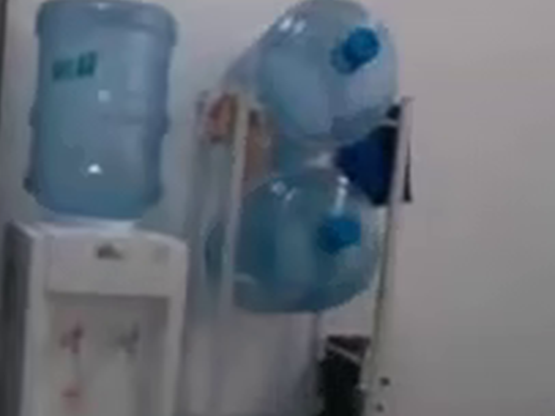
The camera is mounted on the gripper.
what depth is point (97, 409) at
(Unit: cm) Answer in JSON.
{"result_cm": 160.6}

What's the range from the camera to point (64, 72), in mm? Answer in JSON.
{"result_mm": 1588}

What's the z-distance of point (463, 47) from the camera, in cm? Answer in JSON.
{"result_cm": 227.4}

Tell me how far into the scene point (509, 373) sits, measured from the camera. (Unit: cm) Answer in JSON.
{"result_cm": 240.4}

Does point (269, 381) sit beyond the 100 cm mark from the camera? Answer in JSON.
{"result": true}

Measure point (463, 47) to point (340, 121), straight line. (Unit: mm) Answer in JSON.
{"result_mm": 676}

